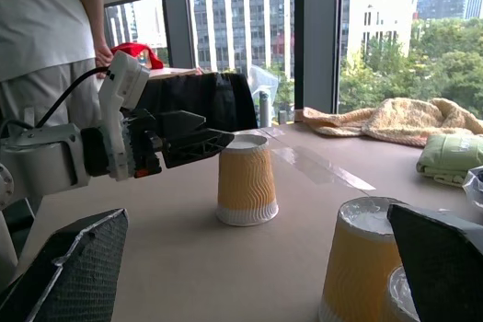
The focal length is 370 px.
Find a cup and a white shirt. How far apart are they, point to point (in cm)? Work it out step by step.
Cup: pixel (246, 201), depth ≈ 38.8 cm
White shirt: pixel (33, 17), depth ≈ 112.5 cm
Gap across the image ≈ 80.5 cm
Depth gap = 112.5 - 38.8 = 73.7 cm
Total distance = √(gap across the image² + depth gap²) = √(80.5² + 73.7²) = 109.1 cm
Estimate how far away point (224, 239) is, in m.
0.375
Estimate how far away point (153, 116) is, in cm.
34.0
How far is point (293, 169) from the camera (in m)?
0.536
